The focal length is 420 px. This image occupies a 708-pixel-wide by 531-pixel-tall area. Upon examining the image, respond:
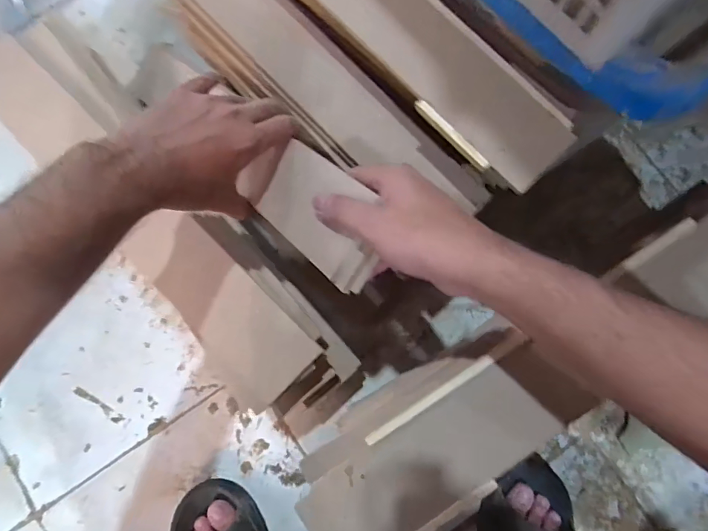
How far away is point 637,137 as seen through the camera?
0.555 metres

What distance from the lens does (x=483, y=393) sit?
0.306 meters

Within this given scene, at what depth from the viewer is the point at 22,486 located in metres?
0.513

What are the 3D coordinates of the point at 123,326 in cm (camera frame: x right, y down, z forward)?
(-29.3, 7.8, 54.0)

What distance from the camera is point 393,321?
0.529 metres

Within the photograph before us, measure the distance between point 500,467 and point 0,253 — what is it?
331 millimetres

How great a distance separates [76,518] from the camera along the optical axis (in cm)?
50.3

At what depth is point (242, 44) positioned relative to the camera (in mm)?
403

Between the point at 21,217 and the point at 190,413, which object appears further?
the point at 190,413

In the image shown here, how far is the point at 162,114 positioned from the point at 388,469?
0.973ft

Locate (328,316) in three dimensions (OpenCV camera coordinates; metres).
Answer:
(-0.031, 0.062, 0.509)

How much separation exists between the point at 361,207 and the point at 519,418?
0.193 meters

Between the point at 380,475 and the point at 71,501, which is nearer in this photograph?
the point at 380,475

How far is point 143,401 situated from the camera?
525mm

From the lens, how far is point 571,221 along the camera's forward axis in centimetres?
53.4

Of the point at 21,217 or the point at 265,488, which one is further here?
the point at 265,488

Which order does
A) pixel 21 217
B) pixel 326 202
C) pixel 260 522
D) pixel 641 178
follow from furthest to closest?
1. pixel 641 178
2. pixel 260 522
3. pixel 326 202
4. pixel 21 217

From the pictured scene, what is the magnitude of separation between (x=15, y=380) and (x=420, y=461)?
518mm

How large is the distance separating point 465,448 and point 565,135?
0.822 ft

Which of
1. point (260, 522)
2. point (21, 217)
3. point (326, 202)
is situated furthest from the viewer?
point (260, 522)

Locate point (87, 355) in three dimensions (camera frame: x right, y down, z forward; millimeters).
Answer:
(-336, 113, 535)

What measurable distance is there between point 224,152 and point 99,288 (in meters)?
0.358

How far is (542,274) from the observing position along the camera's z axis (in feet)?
0.708
